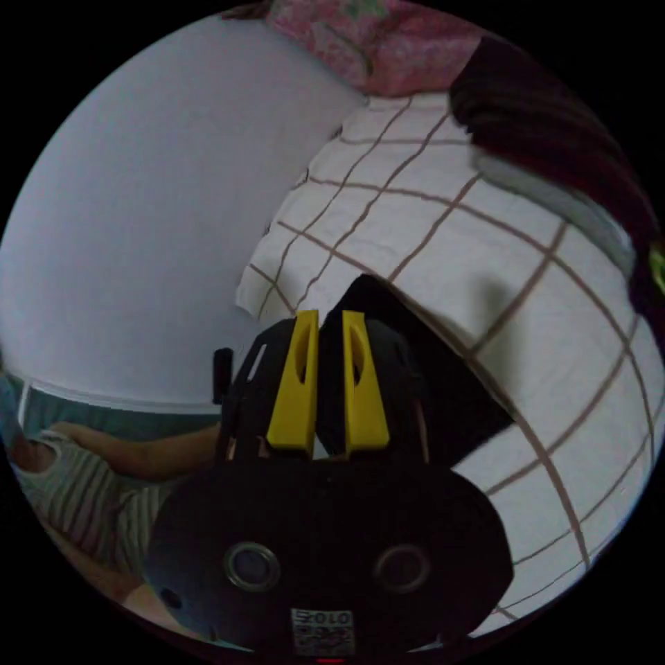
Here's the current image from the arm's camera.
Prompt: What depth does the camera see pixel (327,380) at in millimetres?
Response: Pixel (327,380) sits about 541 mm away.

